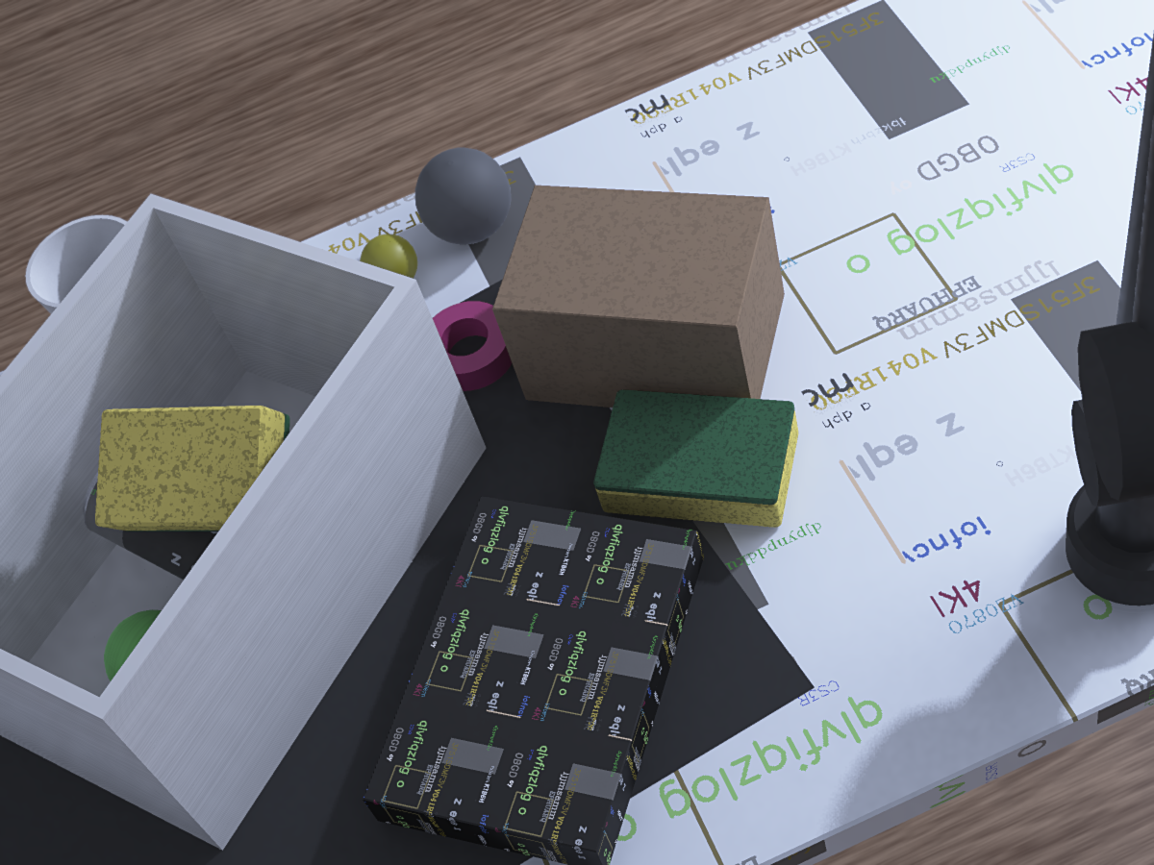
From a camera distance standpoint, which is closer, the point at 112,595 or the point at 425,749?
the point at 425,749

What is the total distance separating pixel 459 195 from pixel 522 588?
0.301 meters

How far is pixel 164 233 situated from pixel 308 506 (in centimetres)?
23.0

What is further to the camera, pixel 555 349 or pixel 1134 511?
pixel 555 349

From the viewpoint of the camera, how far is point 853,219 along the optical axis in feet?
3.950

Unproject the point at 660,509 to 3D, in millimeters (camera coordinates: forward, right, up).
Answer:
(1087, 51, -47)

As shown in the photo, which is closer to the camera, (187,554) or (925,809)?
(925,809)

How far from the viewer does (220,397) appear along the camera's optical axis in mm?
1212

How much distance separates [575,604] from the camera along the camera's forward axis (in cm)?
103.6

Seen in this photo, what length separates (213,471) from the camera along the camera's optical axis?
1006 millimetres

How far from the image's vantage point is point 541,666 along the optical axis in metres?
1.017

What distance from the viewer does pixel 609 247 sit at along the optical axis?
1102mm

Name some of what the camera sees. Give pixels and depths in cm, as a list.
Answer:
- box [640, 294]: 107.6 cm

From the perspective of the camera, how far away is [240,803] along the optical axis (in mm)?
1026

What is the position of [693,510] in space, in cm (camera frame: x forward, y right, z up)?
(107.9, 7.0, -4.7)

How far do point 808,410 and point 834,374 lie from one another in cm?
3.2

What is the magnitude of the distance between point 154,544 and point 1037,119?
2.137ft

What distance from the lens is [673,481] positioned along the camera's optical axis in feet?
3.513
